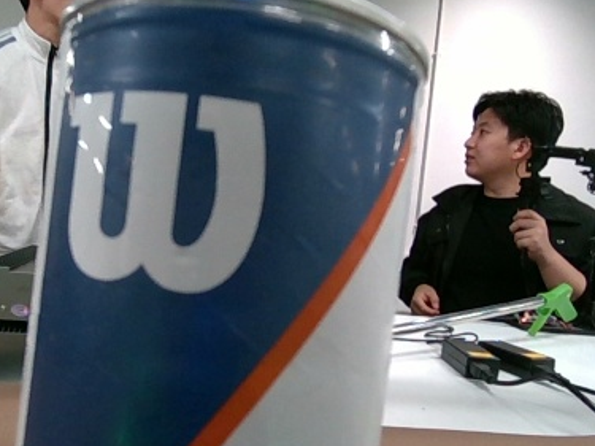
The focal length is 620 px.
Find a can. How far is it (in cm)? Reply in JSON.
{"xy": [213, 324], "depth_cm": 9.5}
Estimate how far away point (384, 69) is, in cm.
10.1
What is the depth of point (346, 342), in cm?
10.2
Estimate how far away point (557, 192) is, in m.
1.506
